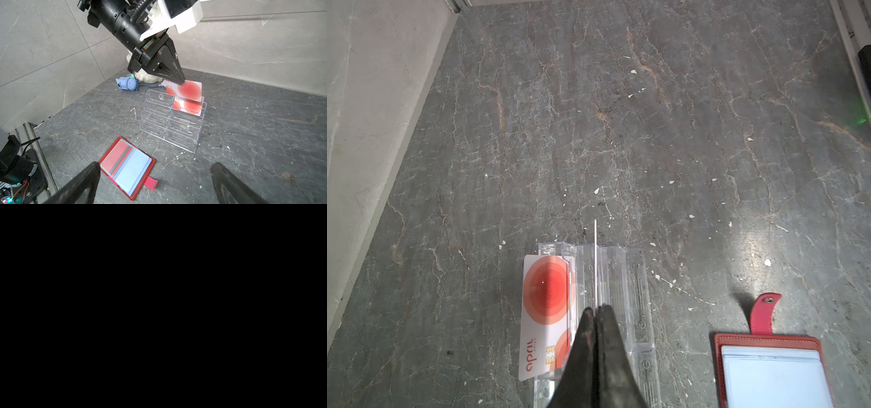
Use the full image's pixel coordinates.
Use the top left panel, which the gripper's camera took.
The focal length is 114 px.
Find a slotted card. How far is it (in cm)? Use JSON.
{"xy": [192, 105], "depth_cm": 34.2}
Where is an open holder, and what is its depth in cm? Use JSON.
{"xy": [134, 173], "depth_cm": 31.3}
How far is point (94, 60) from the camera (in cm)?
72.4
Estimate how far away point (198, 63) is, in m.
0.632
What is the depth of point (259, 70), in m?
0.487
